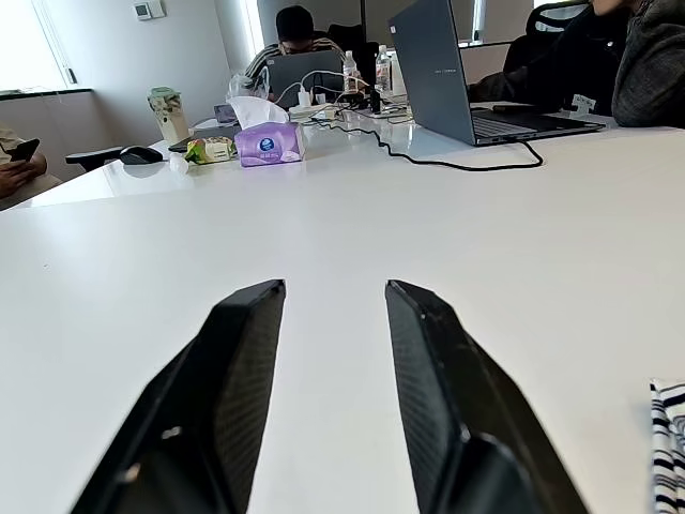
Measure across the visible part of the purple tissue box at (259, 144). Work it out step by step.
True span ≈ 12.7 cm
Endpoints: (236, 147), (300, 140)
Span in the image = sqrt((300 - 236)^2 + (147 - 140)^2) = 64 px
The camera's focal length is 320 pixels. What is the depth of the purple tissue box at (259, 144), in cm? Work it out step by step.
Distance = focal length * true span / span in the image = 320 * 12.7 / 64 = 63.5 cm
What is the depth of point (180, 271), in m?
0.31
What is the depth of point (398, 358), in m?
0.09
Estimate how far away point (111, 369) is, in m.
0.21
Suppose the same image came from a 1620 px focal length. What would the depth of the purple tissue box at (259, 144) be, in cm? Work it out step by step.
Distance = focal length * true span / span in the image = 1620 * 12.7 / 64 = 321.5 cm
